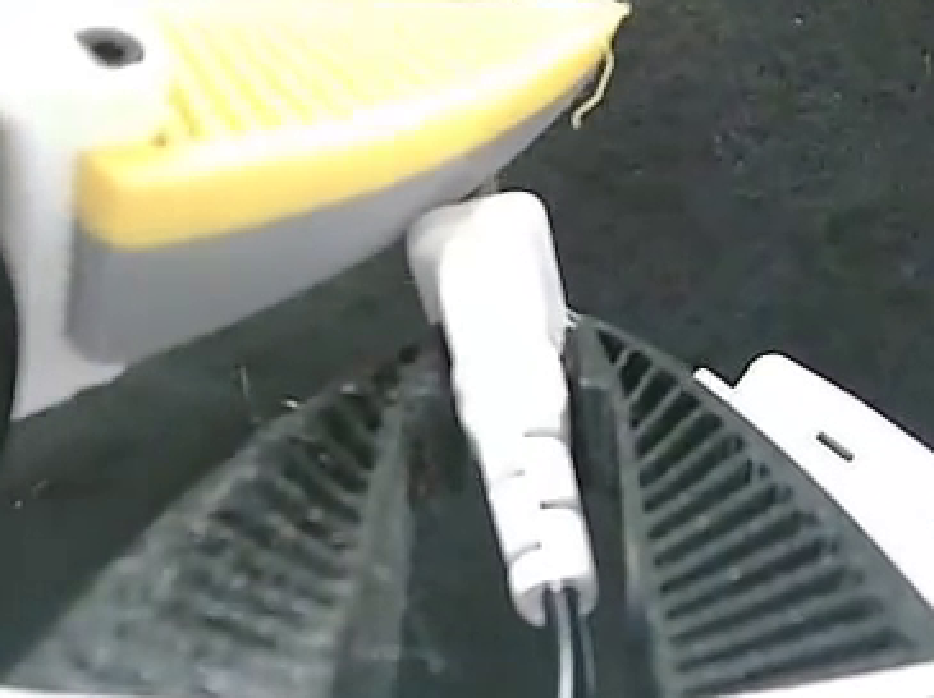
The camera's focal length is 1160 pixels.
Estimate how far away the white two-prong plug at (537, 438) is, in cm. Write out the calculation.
Physical size ≈ 4.0 cm
Edge pixels: (467, 203), (589, 610)
Size in the image = sqrt((589 - 467)^2 + (610 - 203)^2) = 425 px
Depth = focal length * physical size / size in the image = 1160 * 4.0 / 425 = 10.9 cm
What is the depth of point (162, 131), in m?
0.09
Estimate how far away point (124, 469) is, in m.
0.20
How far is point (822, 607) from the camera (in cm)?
8.7
